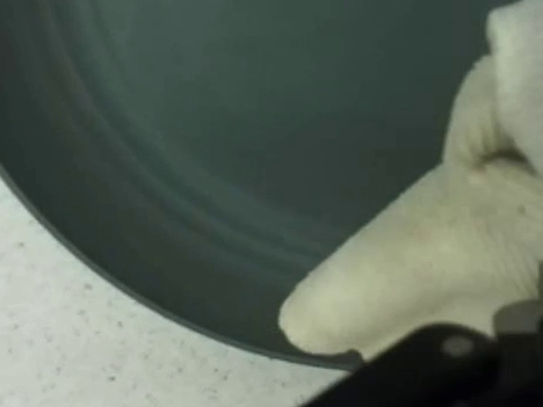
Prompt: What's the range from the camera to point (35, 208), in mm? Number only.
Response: 261

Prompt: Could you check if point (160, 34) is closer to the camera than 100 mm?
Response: nope

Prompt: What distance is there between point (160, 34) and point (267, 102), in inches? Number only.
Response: 1.5

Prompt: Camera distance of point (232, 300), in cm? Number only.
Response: 29.0

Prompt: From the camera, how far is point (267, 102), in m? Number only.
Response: 0.275

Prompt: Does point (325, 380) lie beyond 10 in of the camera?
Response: yep

